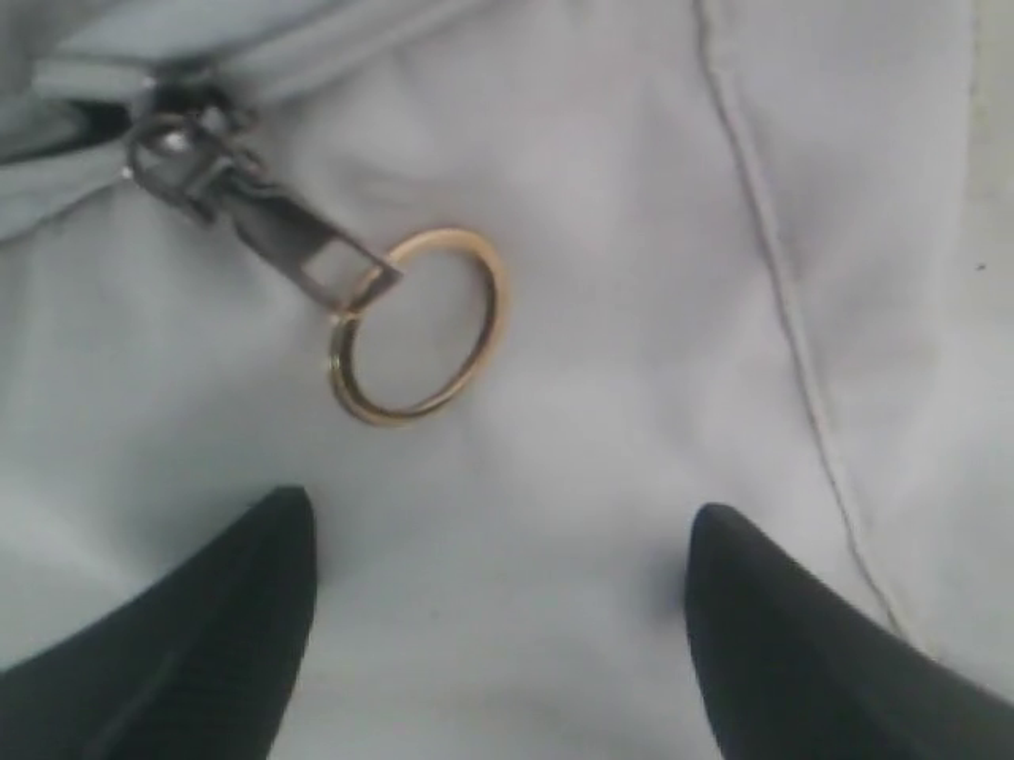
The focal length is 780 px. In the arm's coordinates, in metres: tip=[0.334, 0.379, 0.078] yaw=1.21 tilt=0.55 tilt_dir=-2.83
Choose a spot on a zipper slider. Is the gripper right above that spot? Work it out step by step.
Zipper slider: pixel (187, 157)
Spot straight below the gripper: (524, 542)
Error right in the picture ~ -0.032 m
Error up in the picture ~ 0.054 m
Picture right, in the arm's axes = (cos(yaw), sin(yaw)) = (cos(1.21), sin(1.21)) = (0.353, 0.936)
Picture up, in the arm's axes = (-sin(yaw), cos(yaw)) = (-0.936, 0.353)
Move = error right * picture right + error up * picture up = -0.032 * (0.353, 0.936) + 0.054 * (-0.936, 0.353) = (-0.062, -0.011) m
New position = tip + move = (0.334, 0.379) + (-0.062, -0.011) = (0.272, 0.368) m
Length of the move = sqrt((-0.062)**2 + (-0.011)**2) = 0.063 m
Lined up (within 0.02 m)? 0.063 >= 0.02, so no
